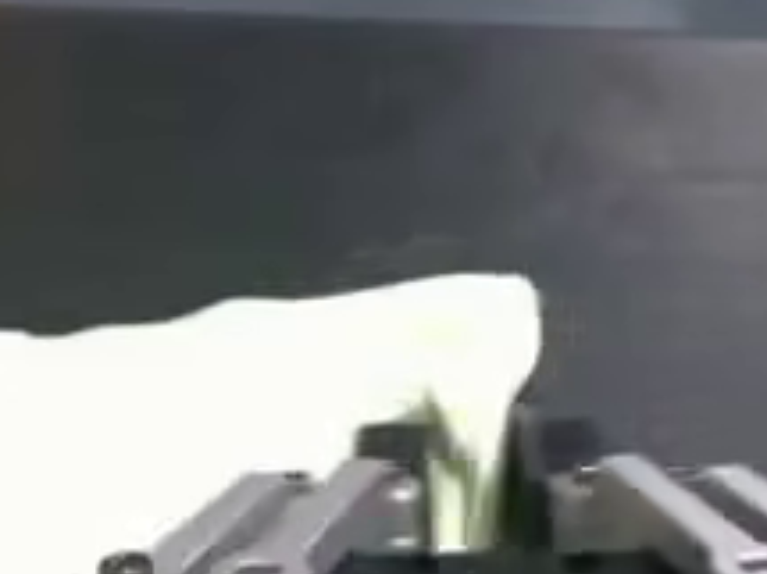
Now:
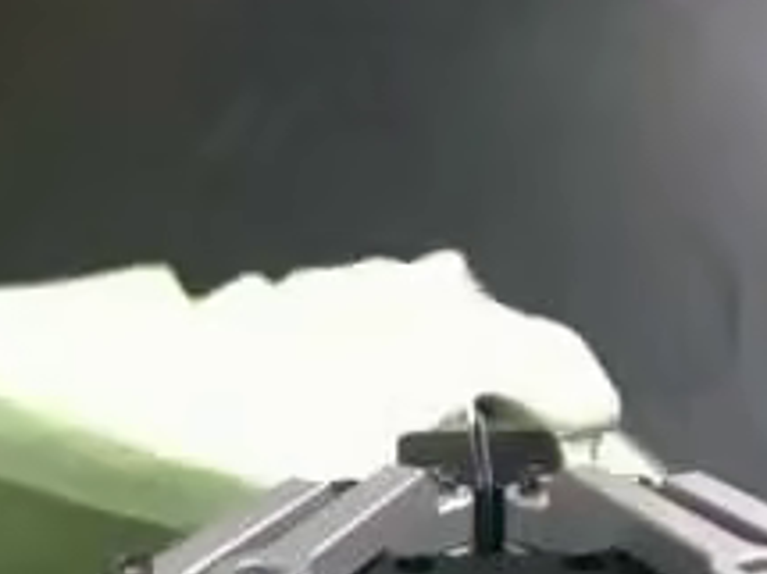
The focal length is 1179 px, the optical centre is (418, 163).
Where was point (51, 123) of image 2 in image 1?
out of view
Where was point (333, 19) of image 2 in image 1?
[56, 201]
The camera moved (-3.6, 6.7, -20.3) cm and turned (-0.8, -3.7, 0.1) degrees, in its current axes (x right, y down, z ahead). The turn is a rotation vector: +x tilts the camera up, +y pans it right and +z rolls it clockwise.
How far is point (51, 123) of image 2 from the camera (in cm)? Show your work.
In image 1: out of view, so can't triangulate
Estimated depth ≈ 46.4 cm
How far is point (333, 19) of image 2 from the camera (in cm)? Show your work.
In image 1: (56, 201)
Lens distortion: small
With the camera's turn undone = (56, 201) rotated by (0.8, 3.7, -0.1) degrees = (138, 185)
Disparity in x = 138 − 333 = -195 px
Pixels from centre = 138 − 418 = -280 px
Depth = (focal length × move right − pixels from centre × move ahead) ÷ disparity = (1179 × (-3.6) − (-280) × (-20.3)) ÷ (-195) = (-4244.4 − 5684) ÷ (-195) = -9928.4 ÷ (-195) = 50.9 cm
